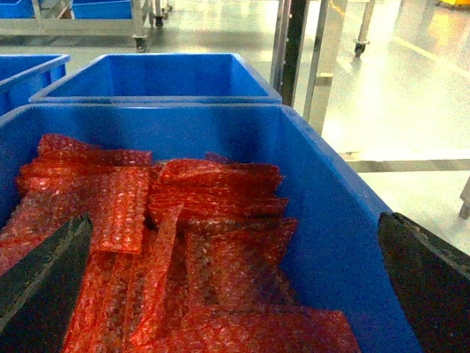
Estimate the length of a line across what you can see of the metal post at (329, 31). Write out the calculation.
True size ≈ 4.6 cm
Edge pixels: (317, 29), (341, 33)
Apparent size = sqrt((341 - 317)^2 + (33 - 29)^2) = 24 px
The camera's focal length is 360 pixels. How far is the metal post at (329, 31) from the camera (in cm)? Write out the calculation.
Depth = focal length * true size / apparent size = 360 * 4.6 / 24 = 69.0 cm
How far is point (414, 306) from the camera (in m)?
0.09
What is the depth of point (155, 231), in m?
0.34
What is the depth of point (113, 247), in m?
0.30
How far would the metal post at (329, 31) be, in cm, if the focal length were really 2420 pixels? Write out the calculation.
Depth = focal length * true size / apparent size = 2420 * 4.6 / 24 = 463.8 cm
